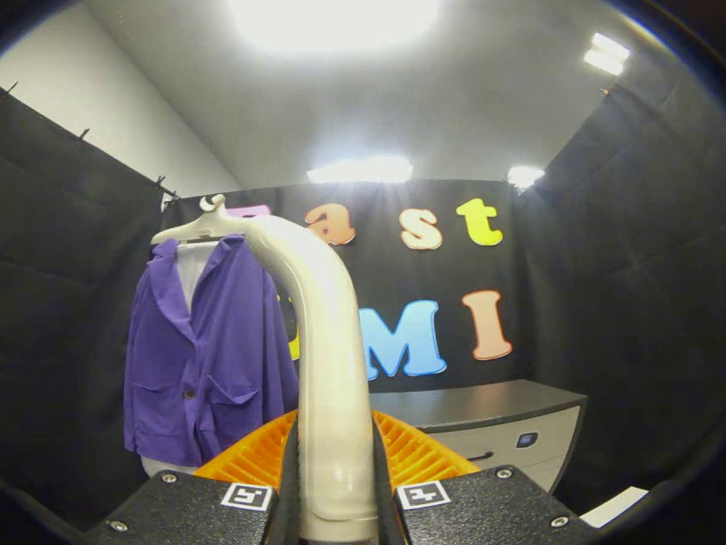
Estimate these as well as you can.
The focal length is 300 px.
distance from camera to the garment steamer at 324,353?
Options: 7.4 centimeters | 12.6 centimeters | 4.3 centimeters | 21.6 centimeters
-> 12.6 centimeters
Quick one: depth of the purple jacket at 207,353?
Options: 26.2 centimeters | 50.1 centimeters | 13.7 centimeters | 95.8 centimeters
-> 50.1 centimeters
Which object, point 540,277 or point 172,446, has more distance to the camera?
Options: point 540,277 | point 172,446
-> point 540,277
